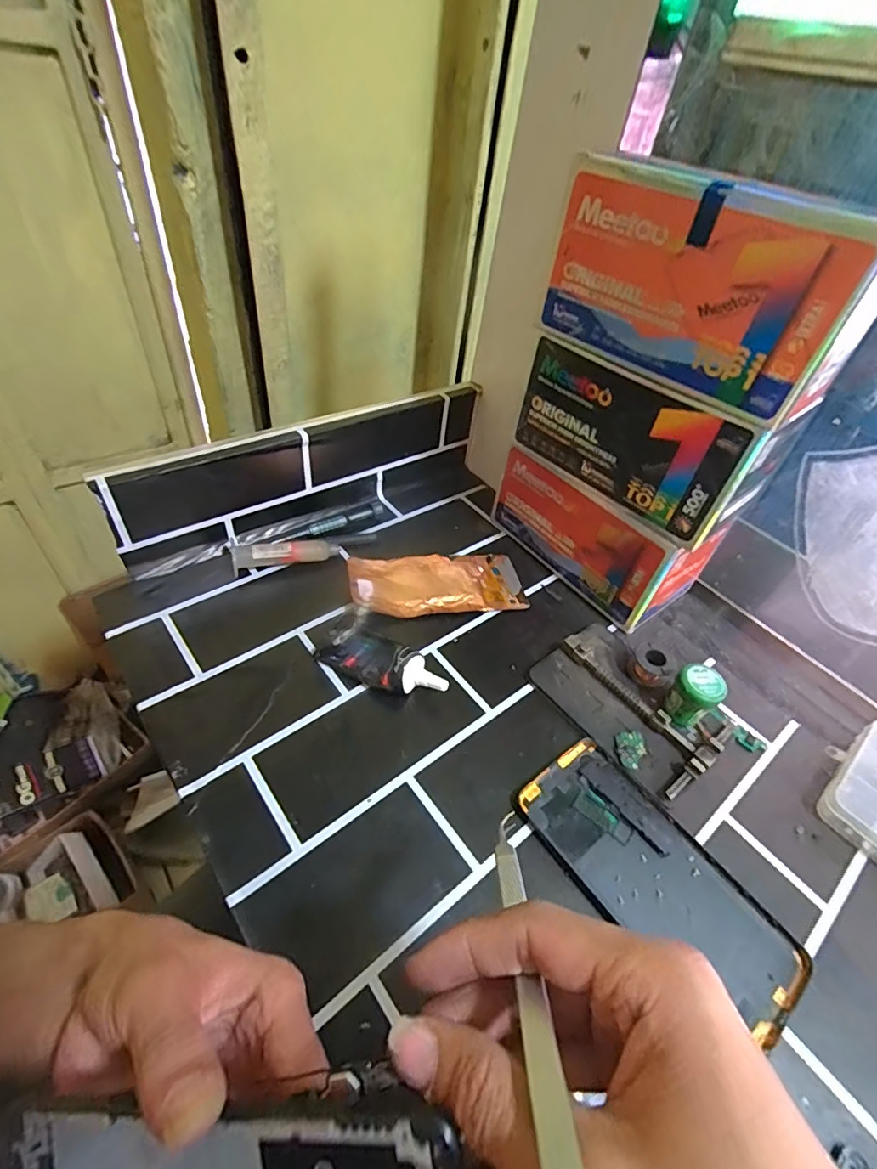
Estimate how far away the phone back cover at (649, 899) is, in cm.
29.9
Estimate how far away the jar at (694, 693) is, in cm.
36.6
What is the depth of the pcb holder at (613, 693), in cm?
37.7
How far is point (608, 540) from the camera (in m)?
0.42
